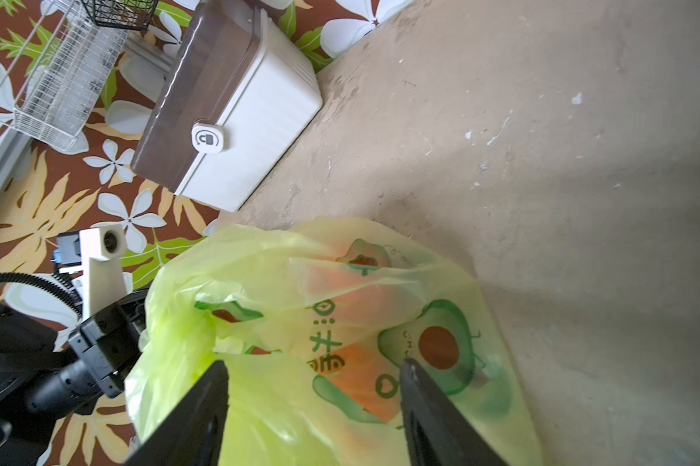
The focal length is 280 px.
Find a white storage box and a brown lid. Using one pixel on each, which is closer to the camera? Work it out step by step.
White storage box: at (239, 101), depth ≈ 43.8 cm
Brown lid: at (220, 42), depth ≈ 38.3 cm
Comparison: 38.3 < 43.8
Answer: brown lid
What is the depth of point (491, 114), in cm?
23.9
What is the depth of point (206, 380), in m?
0.08
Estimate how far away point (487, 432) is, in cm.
15.3
